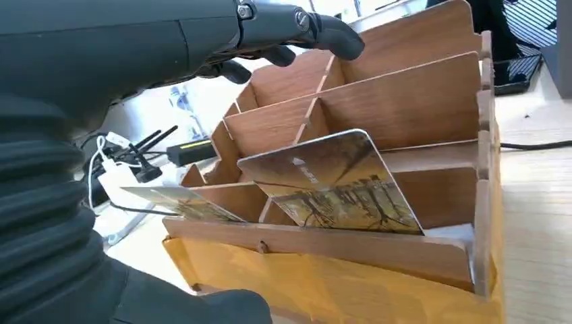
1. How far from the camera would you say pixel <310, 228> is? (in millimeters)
Pixel <310, 228> sits about 136 millimeters away.
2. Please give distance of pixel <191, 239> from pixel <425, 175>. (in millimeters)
About 156 millimeters apart.
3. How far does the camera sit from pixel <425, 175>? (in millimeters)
Roughly 125 millimeters.
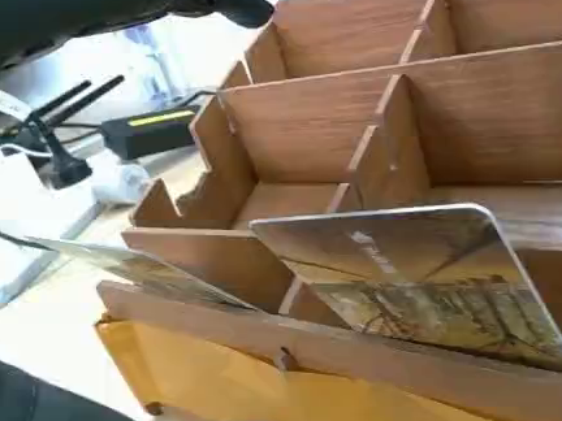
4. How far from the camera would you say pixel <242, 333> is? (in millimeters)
Pixel <242, 333> sits about 178 millimeters away.
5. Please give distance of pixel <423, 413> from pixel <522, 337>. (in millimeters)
About 41 millimeters apart.
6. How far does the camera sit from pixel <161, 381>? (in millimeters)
Roughly 237 millimeters.
